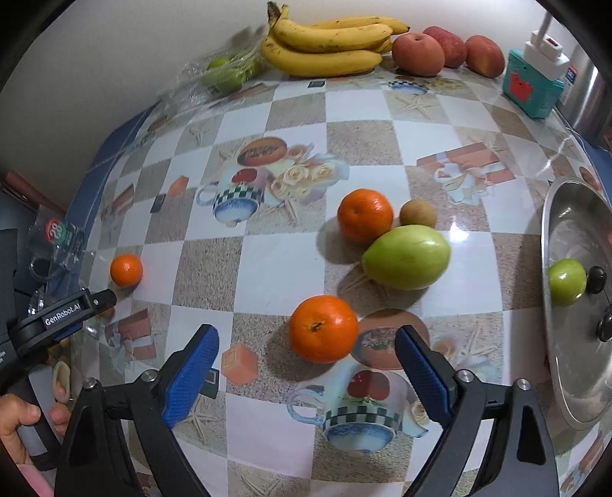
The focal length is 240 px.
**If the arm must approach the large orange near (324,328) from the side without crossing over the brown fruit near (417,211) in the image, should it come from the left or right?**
Left.

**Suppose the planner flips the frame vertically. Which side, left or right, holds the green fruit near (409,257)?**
Right.

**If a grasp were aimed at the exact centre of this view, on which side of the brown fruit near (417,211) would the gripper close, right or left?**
Left.

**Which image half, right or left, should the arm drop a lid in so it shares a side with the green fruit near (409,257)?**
Right.

